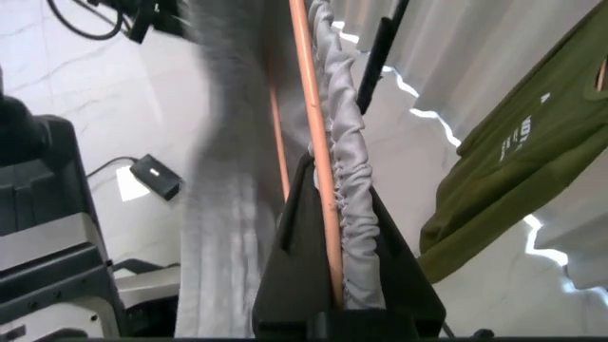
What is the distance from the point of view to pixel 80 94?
1413 mm

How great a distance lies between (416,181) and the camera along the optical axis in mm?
1370

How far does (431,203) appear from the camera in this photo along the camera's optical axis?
4.304ft

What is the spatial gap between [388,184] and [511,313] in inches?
25.23

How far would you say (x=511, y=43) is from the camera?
112.7 cm

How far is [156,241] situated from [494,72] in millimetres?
1462

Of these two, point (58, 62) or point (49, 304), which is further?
point (58, 62)

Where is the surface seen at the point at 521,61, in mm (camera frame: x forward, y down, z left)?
(1119, -393, -804)

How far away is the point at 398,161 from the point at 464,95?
0.43 meters

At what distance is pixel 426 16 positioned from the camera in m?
1.45

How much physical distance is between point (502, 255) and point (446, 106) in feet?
2.43

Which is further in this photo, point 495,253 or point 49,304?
point 495,253

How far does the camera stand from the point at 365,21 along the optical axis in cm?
174.3

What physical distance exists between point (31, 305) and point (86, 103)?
128.6 centimetres

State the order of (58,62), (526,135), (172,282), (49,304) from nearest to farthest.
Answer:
(49,304), (526,135), (172,282), (58,62)

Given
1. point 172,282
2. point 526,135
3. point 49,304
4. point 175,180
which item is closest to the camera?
point 49,304

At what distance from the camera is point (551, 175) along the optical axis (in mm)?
350

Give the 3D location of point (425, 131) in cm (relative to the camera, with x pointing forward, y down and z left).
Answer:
(156.1, -18.6, -62.3)

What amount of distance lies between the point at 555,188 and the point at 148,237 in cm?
114.9

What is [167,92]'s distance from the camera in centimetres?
150.1

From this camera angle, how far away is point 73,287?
40.8 centimetres

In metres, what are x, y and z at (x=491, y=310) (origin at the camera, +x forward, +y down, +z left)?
(1.078, 0.509, -0.674)
